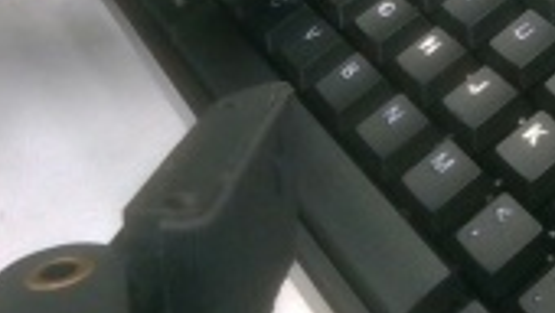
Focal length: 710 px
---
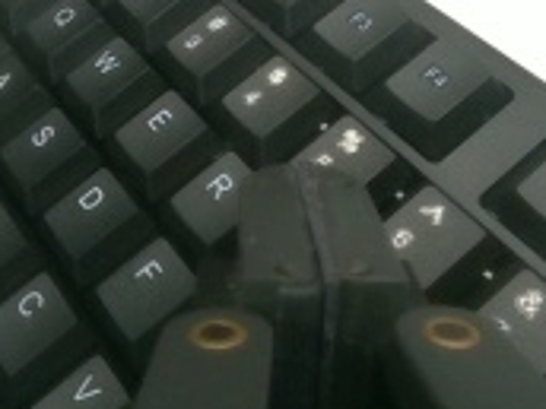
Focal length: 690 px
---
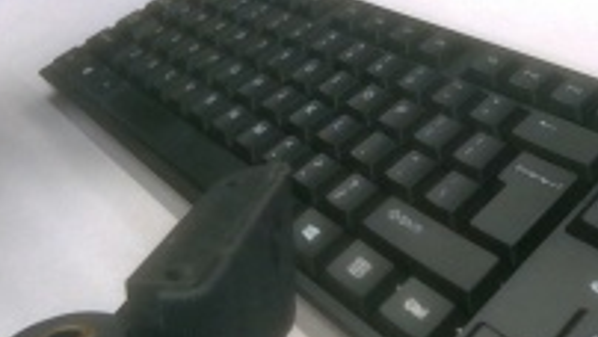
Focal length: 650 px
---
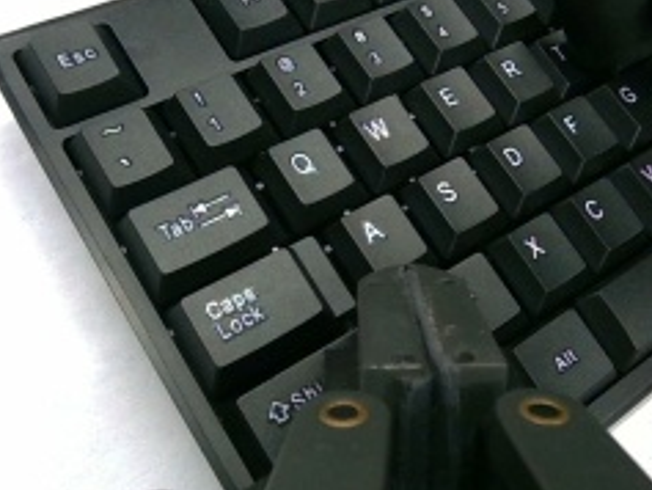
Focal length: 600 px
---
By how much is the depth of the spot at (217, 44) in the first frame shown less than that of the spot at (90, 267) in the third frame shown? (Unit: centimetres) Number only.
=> 5.8
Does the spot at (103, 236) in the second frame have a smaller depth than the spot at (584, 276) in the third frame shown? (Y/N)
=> Y
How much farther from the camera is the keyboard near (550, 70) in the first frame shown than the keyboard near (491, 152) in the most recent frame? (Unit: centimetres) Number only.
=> 3.0
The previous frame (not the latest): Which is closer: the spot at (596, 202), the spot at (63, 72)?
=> spot at (596, 202)
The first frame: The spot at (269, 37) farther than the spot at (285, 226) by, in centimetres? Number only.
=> 10.0
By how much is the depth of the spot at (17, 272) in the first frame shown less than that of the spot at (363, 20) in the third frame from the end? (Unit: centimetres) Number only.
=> 5.4
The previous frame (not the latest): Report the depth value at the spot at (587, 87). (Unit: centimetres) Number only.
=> 21.1
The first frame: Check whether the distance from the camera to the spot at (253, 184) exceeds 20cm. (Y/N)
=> N
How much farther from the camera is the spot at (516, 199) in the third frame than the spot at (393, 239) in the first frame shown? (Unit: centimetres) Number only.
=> 3.7
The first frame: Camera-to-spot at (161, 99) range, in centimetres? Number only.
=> 22.8
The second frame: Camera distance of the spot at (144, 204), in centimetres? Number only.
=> 12.5
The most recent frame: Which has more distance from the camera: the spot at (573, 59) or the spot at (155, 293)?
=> spot at (573, 59)
